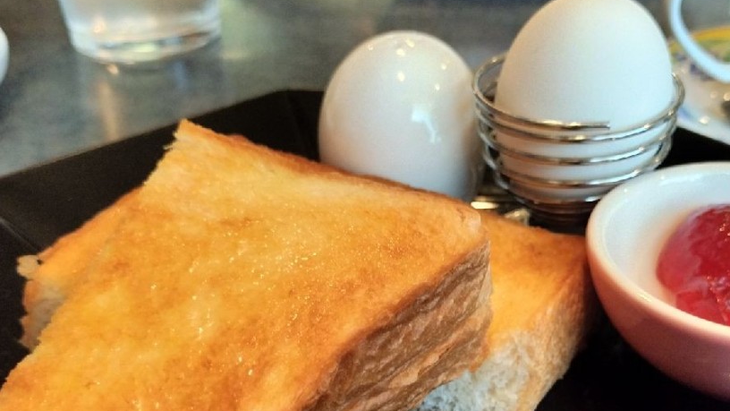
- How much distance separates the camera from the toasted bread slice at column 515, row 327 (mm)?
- The toasted bread slice at column 515, row 327 sits about 286mm away.
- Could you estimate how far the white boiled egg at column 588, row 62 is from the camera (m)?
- Somewhere near 0.313m.
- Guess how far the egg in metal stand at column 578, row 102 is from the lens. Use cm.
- Somewhere near 31.5cm.
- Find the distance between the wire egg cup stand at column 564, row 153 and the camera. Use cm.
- That's 31.9cm.
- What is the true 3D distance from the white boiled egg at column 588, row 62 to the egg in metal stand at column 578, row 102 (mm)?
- The distance is about 10mm.
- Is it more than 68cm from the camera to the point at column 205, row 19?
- no
